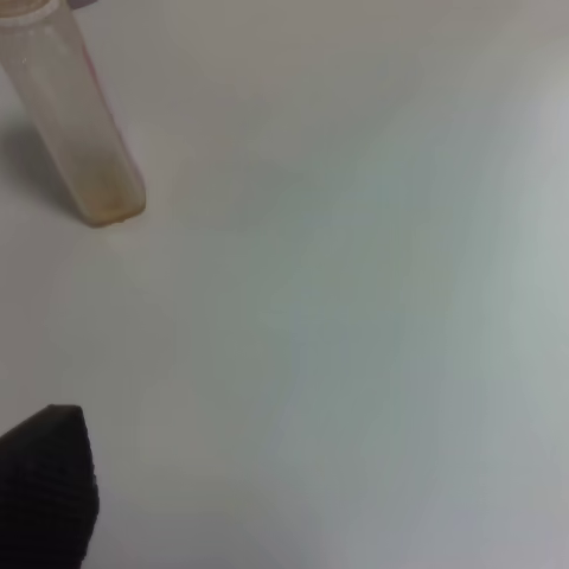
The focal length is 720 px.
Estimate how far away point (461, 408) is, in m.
0.376
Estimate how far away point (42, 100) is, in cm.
38.1
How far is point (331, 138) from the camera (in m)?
0.508
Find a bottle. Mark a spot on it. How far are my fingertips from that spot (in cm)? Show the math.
Where the fingertips would meet: pixel (394, 465), depth ~ 12.0 cm
Bottle: pixel (43, 56), depth ~ 36.2 cm
Ahead = object depth - fingertip depth = 36.2 - 12.0 = 24.2 cm
Right of the fingertips ~ -16.9 cm
Down from the fingertips ~ -14.3 cm
Straight-line distance = sqrt(ahead**2 + right**2 + down**2) = sqrt(24.2**2 + (-16.9)**2 + (-14.3)**2) = 32.8 cm
